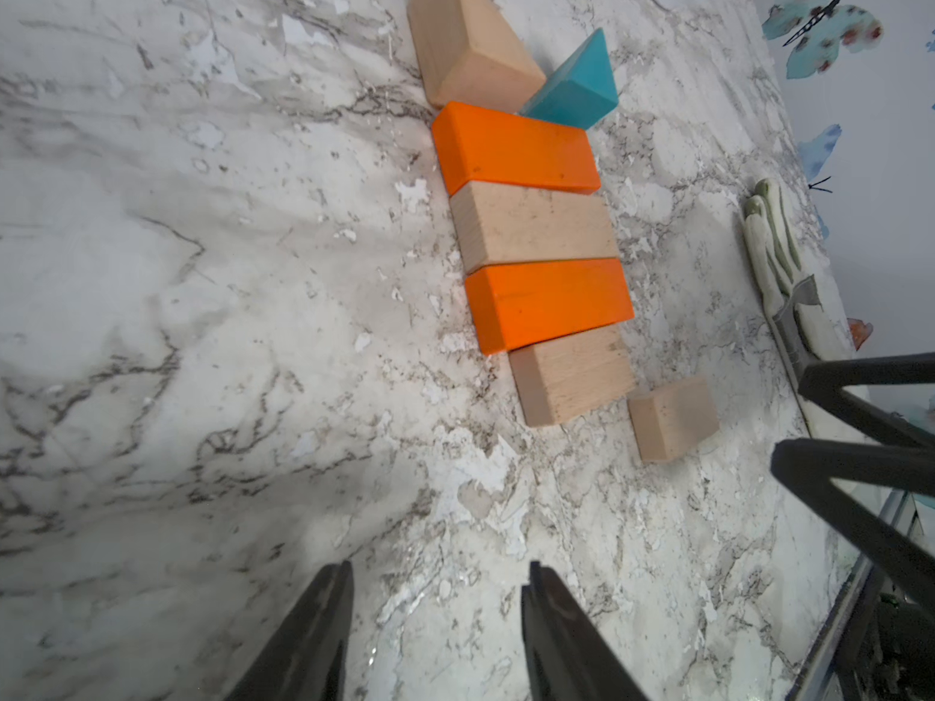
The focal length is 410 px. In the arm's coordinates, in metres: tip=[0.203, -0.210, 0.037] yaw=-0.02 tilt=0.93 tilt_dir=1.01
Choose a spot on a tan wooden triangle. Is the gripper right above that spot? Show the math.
Tan wooden triangle: at (469, 46)
Where the gripper would land: (378, 559)
Offset right in the picture ≈ 0.012 m
Offset up in the picture ≈ 0.155 m
Picture right, in the arm's axes = (cos(yaw), sin(yaw)) = (cos(-0.02), sin(-0.02)) = (1.000, -0.020)
Picture up, in the arm's axes = (-sin(yaw), cos(yaw)) = (0.020, 1.000)
Move = offset right × picture right + offset up × picture up = 0.012 × (1.000, -0.020) + 0.155 × (0.020, 1.000) = (0.015, 0.155) m
Goal = tip + move = (0.203, -0.210) + (0.015, 0.155) = (0.218, -0.055) m
Distance to move = √(0.015² + 0.155²) = 0.156 m
Lined up (within 0.02 m)? 0.156 ≥ 0.02, so no
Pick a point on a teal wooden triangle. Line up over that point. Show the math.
Teal wooden triangle: at (575, 85)
Where the gripper would land: (378, 559)
Offset right in the picture ≈ 0.071 m
Offset up in the picture ≈ 0.174 m
Picture right, in the arm's axes = (cos(yaw), sin(yaw)) = (cos(-0.02), sin(-0.02)) = (1.000, -0.020)
Picture up, in the arm's axes = (-sin(yaw), cos(yaw)) = (0.020, 1.000)
Move = offset right × picture right + offset up × picture up = 0.071 × (1.000, -0.020) + 0.174 × (0.020, 1.000) = (0.074, 0.173) m
Goal = tip + move = (0.203, -0.210) + (0.074, 0.173) = (0.277, -0.037) m
Distance to move = √(0.074² + 0.173²) = 0.188 m
Lined up before the move (within 0.02 m)? 0.188 ≥ 0.02, so no
